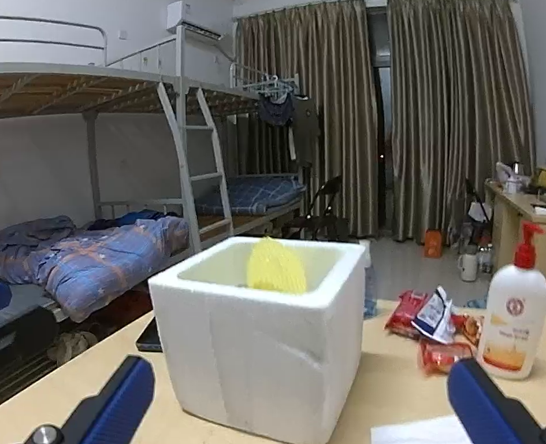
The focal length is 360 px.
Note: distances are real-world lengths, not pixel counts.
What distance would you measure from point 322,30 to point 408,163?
176.7 centimetres

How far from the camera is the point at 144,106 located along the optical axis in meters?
2.595

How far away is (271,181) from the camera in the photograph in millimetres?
3738

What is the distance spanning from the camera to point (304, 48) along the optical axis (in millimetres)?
3680

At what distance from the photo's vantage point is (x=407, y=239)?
11.913ft

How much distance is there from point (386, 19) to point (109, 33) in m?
2.826

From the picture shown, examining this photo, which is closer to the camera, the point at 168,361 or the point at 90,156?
the point at 168,361

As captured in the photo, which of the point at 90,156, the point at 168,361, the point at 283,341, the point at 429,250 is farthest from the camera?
the point at 429,250

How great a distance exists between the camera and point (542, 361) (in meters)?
0.355

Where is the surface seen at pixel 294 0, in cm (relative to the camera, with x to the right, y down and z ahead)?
(20.7, -265.6, 362.6)

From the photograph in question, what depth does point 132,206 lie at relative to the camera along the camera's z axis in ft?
9.119

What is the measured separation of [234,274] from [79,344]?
153.0 centimetres

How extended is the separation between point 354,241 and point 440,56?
2.212 meters

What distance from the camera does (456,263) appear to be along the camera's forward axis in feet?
9.361

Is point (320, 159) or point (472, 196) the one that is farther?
point (320, 159)

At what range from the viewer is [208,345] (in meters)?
0.302

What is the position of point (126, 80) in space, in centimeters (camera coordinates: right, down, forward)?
(-79.3, -77.6, 169.3)

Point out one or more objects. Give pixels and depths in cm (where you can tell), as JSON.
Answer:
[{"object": "yellow net", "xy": [275, 272]}, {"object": "foam box", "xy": [265, 338], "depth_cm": 27.5}]
